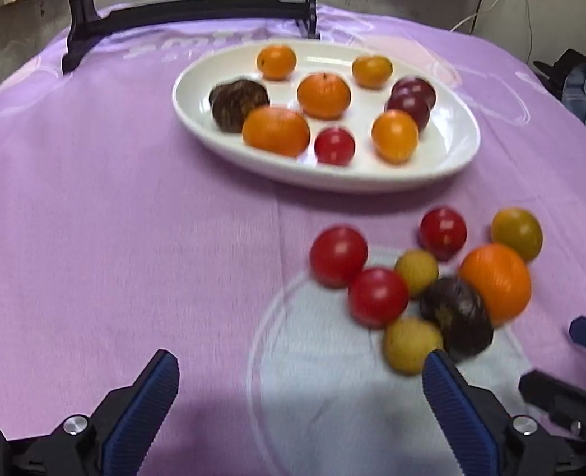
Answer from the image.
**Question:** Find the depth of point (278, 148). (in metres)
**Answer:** 0.207 metres

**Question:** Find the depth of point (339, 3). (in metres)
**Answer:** 0.926 metres

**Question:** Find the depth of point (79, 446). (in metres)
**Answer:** 0.059 metres

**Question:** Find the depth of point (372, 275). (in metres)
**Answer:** 0.160 metres

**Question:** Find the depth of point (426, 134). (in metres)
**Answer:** 0.279 metres

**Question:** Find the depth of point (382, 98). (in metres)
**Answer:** 0.319 metres

